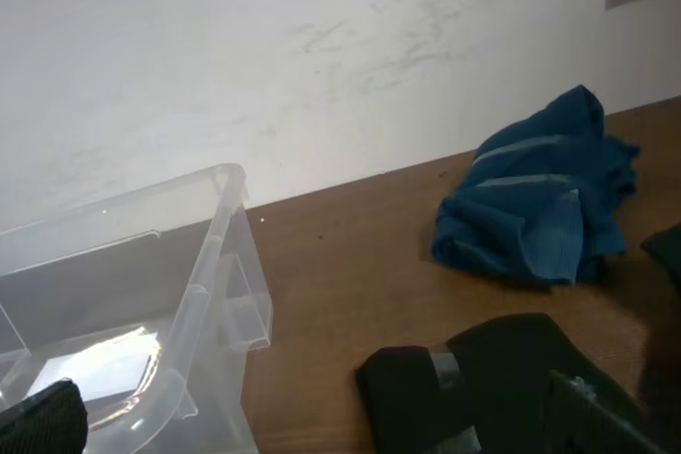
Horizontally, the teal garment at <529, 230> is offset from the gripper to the right.
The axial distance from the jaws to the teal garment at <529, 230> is 22.3cm.
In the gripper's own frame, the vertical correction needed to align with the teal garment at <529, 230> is 5.3cm down.
